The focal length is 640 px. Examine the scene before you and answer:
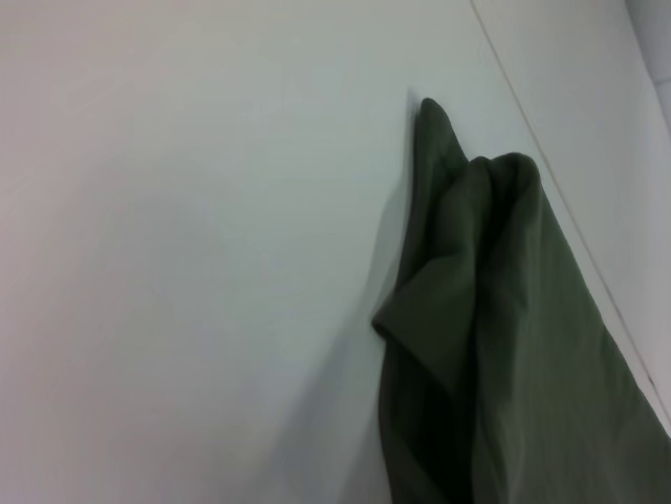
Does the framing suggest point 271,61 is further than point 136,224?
Yes

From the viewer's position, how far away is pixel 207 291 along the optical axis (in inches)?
6.59

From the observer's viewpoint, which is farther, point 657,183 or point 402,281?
point 657,183

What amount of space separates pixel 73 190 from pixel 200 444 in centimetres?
6.7

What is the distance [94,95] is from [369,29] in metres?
0.151

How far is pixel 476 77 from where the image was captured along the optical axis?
365 mm

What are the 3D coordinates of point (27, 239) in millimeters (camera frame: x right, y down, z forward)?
(-61, -3, 131)

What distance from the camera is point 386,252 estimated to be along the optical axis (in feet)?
0.814

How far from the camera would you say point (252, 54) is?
202 mm

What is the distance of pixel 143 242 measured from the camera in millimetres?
154

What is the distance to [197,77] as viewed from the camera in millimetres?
179

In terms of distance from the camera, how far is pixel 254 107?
197 millimetres

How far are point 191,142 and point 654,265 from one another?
67.9cm

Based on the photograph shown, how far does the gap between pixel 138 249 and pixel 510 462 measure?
6.00 inches

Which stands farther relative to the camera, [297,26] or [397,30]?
[397,30]

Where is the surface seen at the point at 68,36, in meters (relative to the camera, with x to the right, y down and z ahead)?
(-0.059, -0.050, 0.147)

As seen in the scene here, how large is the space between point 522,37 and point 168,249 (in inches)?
14.71

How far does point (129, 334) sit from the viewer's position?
0.478 ft

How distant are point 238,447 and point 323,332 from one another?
2.02 inches

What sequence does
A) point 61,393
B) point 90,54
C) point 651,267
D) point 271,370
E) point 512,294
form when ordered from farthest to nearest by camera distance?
point 651,267
point 512,294
point 271,370
point 90,54
point 61,393

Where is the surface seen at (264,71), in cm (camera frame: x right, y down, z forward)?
(-2.0, -5.9, 20.5)

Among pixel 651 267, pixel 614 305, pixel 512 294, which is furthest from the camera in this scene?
pixel 651 267

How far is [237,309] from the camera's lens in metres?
0.175
